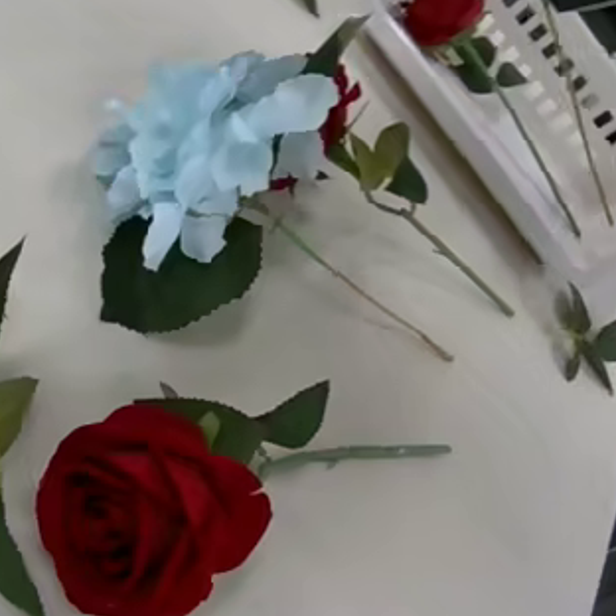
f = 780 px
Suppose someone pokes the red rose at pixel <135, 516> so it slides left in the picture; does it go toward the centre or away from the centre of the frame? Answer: away from the centre
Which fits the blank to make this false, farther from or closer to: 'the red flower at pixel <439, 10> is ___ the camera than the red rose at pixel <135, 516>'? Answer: closer to
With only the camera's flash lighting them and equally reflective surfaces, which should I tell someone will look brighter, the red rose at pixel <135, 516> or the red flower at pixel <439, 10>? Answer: the red rose
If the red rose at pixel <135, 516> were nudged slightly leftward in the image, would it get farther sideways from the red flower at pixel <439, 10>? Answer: yes
